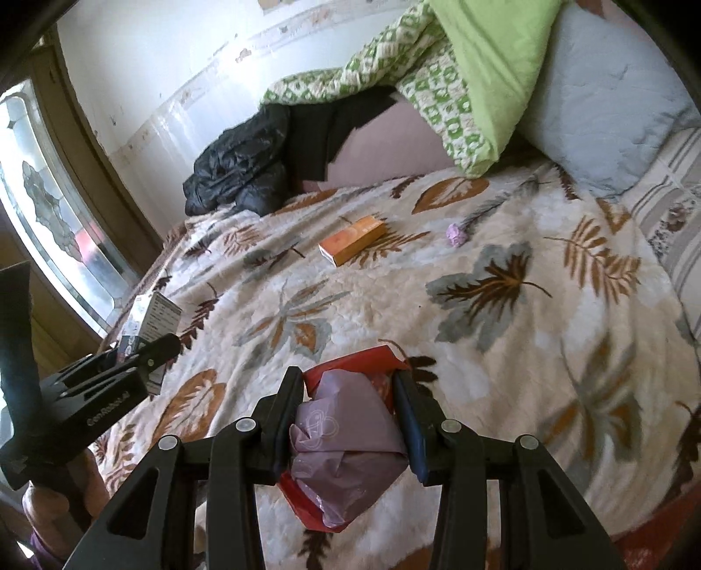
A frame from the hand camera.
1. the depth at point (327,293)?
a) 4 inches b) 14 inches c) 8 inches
b) 14 inches
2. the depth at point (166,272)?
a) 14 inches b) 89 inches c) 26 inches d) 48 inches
c) 26 inches
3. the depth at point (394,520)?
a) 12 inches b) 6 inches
b) 6 inches
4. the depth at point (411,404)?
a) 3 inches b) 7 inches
a) 3 inches
